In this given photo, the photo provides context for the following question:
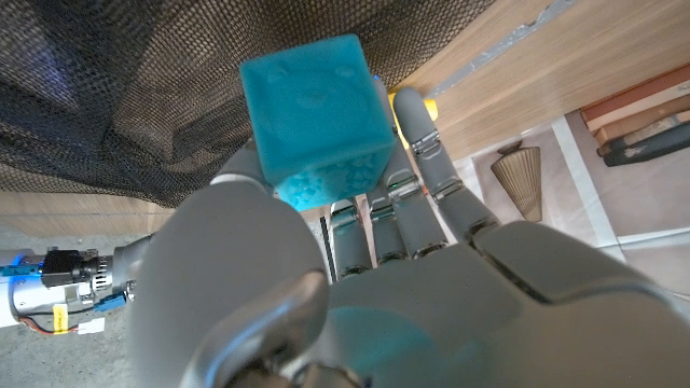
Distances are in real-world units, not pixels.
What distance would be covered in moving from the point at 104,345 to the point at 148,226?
0.287 metres

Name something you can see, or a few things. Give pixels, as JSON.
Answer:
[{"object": "cube", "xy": [313, 102]}]

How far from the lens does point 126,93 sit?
0.649 ft

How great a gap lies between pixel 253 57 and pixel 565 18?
262 mm

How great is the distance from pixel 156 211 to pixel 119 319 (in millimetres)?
348

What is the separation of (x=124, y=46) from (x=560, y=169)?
0.545 m

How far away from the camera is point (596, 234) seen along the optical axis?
0.348 m

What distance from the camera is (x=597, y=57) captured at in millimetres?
259

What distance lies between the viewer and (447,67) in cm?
23.7

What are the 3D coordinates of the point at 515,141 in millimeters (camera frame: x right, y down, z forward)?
(317, -96, 432)

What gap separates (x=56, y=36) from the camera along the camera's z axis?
5.80 inches

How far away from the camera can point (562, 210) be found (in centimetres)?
37.9

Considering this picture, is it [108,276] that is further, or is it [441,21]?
[108,276]

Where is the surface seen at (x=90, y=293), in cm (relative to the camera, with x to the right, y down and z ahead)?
(-27.3, 9.4, 26.2)

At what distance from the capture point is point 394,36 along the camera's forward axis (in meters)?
0.187

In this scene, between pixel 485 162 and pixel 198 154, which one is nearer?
pixel 198 154

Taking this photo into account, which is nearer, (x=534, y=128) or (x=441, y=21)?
(x=441, y=21)

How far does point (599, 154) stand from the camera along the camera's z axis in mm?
347
